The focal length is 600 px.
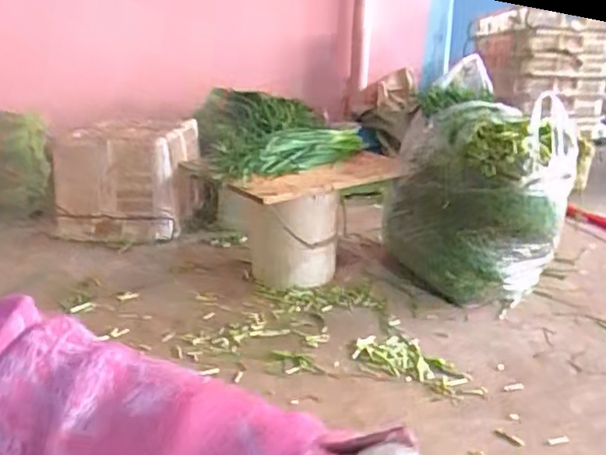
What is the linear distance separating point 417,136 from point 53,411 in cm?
152.3

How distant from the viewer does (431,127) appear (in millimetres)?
1575

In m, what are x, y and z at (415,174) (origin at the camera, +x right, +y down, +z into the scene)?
(0.301, -0.141, 1.615)

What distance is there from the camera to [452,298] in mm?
1614

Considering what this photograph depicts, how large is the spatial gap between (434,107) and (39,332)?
152.7cm

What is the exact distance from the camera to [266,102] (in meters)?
2.222

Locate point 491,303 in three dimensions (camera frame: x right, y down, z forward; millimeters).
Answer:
(505, 203, 1614)

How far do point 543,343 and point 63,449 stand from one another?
147.5 centimetres

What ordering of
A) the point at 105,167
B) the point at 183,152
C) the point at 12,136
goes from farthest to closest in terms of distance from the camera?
the point at 12,136 → the point at 183,152 → the point at 105,167

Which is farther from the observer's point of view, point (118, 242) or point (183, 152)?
point (183, 152)

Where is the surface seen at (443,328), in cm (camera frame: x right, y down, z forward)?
(35.4, 25.4, 151.8)

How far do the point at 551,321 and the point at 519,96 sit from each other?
111.8cm

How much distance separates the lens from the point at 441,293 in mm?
1622

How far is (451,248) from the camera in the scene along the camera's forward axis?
5.303 feet

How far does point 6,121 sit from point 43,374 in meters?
2.748

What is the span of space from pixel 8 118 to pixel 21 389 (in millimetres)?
2766

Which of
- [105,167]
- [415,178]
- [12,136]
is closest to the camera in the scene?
[415,178]

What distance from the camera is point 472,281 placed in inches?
61.43

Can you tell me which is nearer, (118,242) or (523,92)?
(118,242)

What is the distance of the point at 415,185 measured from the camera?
1657 millimetres

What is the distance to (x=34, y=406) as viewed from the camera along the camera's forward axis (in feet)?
0.595

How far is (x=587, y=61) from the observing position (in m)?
2.401

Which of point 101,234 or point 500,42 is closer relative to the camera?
point 101,234
